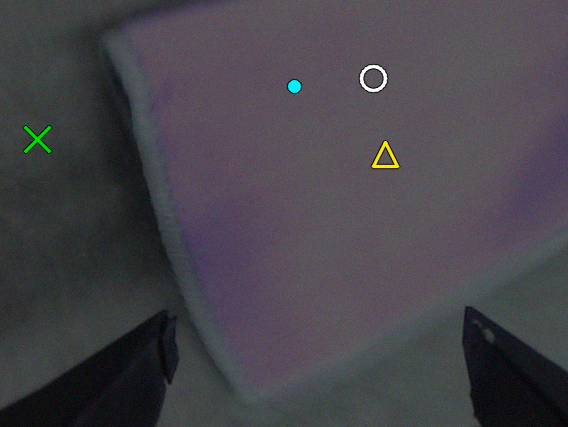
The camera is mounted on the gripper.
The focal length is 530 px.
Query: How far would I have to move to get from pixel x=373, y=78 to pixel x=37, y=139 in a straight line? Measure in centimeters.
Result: about 11.8cm
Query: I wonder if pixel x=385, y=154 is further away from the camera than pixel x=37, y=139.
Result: yes
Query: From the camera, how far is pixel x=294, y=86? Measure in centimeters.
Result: about 18.3cm
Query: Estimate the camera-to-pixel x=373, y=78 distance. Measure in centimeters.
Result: about 20.0cm
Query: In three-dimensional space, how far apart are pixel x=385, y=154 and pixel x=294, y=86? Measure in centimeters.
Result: about 4.8cm
